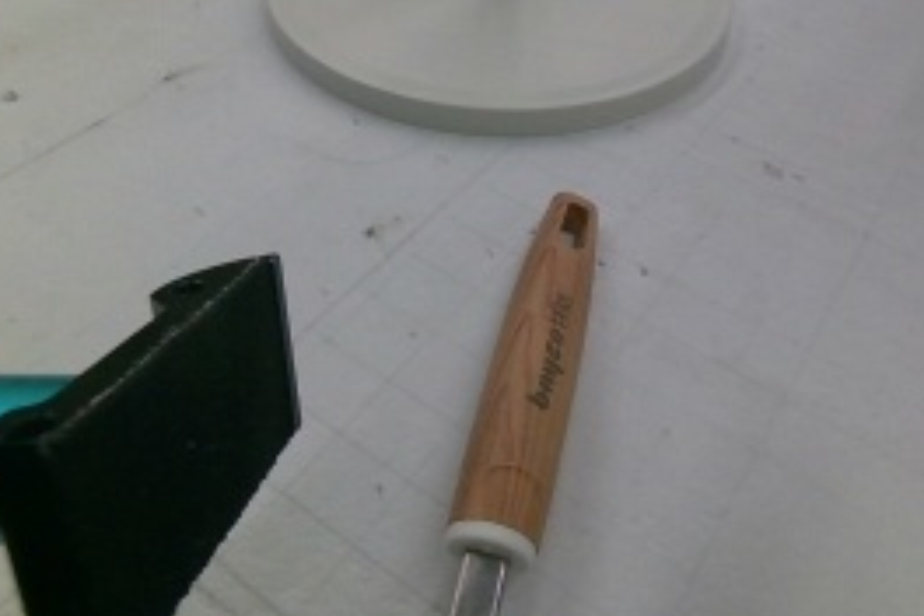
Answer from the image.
**Question:** Do you know how wide the wooden handle is in cm? Leave out the unit.
**Answer:** 2.2

